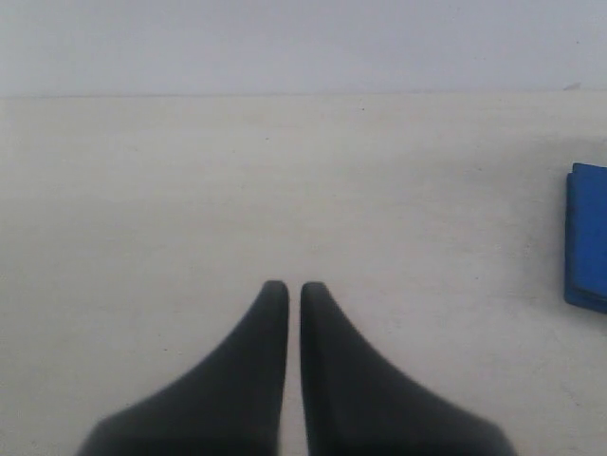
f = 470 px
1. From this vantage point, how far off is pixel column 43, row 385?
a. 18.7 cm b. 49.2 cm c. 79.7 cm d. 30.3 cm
d
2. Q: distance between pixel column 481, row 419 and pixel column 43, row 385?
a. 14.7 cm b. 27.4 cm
b
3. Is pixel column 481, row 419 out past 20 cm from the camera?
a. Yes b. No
a
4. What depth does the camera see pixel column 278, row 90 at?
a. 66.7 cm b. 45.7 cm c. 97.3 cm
a
